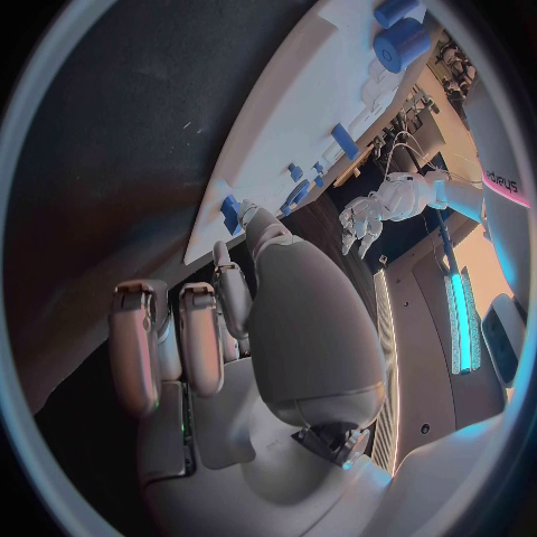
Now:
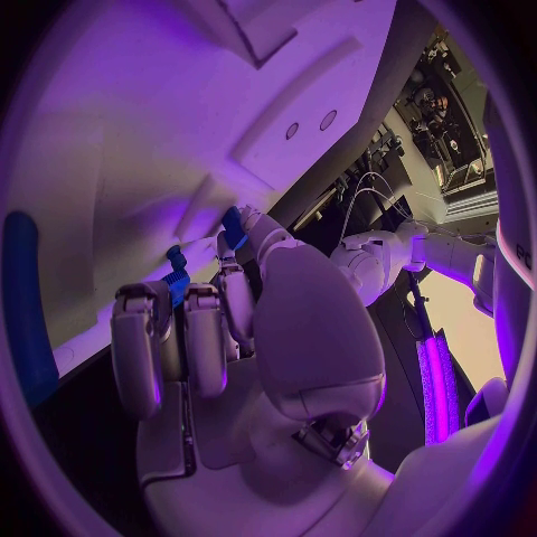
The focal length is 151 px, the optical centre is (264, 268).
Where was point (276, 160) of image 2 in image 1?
[358, 129]
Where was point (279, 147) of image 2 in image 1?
[360, 124]
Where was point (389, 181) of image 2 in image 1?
[422, 142]
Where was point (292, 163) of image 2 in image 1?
[360, 130]
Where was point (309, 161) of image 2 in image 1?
[366, 128]
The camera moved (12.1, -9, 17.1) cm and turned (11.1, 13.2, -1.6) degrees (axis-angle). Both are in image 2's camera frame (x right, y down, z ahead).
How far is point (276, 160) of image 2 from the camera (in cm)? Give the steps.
In image 1: (358, 129)
Lens distortion: too large to triangulate
Depth ≈ 11.8 cm
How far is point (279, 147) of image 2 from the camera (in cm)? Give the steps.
In image 1: (360, 124)
Lens distortion: too large to triangulate
Depth ≈ 10.3 cm
